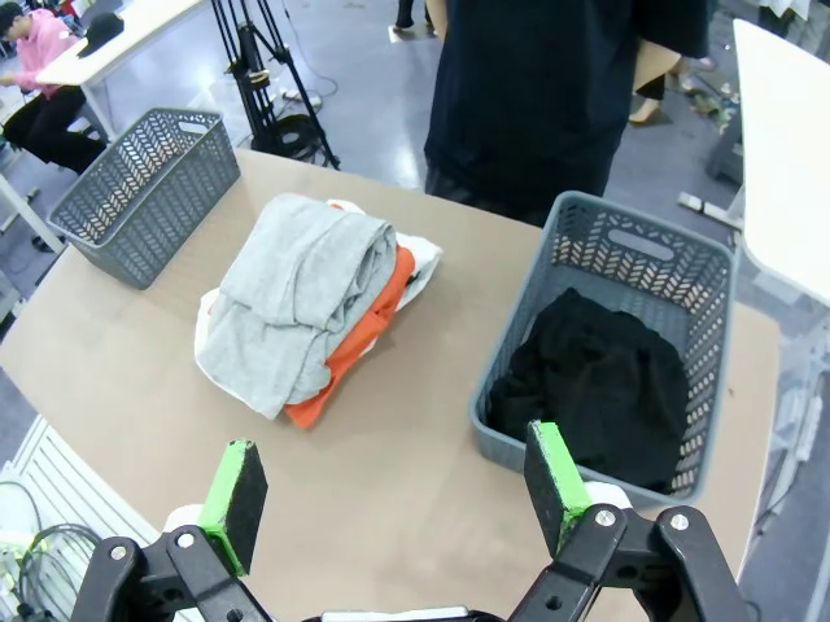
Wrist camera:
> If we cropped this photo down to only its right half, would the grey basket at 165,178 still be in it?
no
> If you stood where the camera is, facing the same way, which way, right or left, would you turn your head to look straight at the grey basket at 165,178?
left
